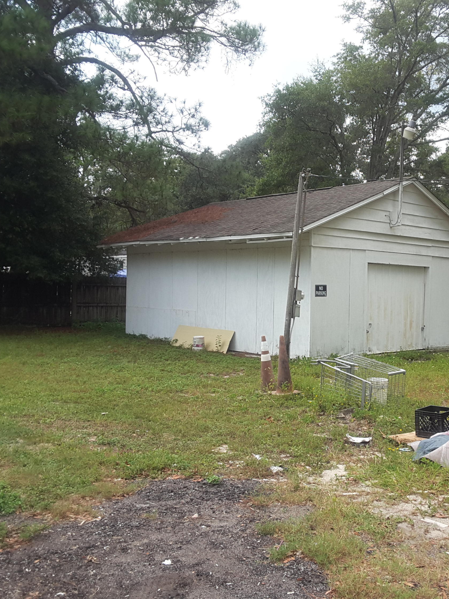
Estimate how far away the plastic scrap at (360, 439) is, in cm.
769.7
